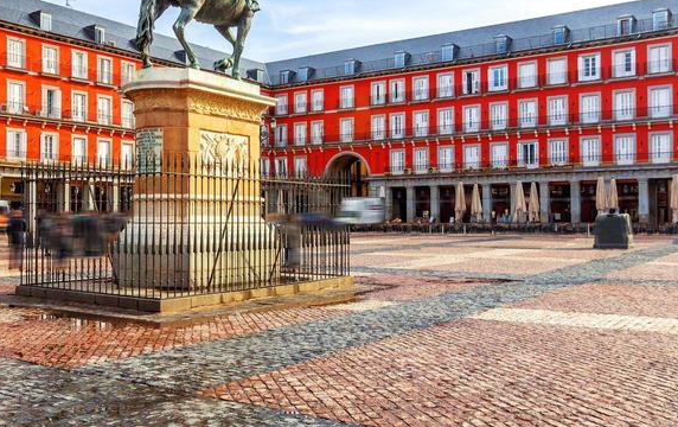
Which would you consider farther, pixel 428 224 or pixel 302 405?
pixel 428 224

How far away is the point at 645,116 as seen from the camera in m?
43.6

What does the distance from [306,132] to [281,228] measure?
46.0 m

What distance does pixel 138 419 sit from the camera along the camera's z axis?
186 inches

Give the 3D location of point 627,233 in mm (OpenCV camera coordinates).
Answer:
(8971, 554, 23473)

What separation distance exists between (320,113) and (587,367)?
168 ft

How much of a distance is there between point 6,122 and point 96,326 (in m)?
38.8

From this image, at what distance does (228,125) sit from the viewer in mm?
10384

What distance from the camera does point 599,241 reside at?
2369cm

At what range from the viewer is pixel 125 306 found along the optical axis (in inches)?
346

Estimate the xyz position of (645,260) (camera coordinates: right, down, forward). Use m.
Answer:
(7.64, 1.12, 18.90)

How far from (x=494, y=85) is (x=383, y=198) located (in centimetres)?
1099

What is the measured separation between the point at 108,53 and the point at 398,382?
47072 mm

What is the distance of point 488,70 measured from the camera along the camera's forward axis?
162 ft

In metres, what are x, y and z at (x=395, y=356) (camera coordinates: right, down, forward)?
(0.49, 1.24, 6.67)

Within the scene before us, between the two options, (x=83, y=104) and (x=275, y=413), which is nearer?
(x=275, y=413)

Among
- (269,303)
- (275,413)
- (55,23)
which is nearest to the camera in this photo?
(275,413)

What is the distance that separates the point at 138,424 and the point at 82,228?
11035 mm

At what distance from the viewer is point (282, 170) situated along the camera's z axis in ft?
192

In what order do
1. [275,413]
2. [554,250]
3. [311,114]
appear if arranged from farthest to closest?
1. [311,114]
2. [554,250]
3. [275,413]

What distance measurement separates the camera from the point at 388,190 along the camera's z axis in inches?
2103

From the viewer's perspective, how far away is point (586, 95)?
4579 cm

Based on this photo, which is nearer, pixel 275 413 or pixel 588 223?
pixel 275 413
